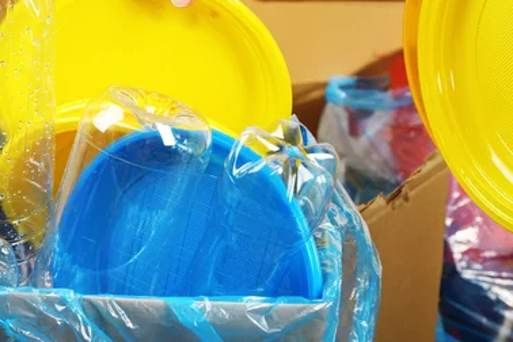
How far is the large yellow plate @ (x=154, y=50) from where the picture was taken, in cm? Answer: 107.8
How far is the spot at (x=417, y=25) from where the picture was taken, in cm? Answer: 107.7
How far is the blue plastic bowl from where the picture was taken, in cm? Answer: 94.0
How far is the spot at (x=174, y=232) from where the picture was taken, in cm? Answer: 94.1
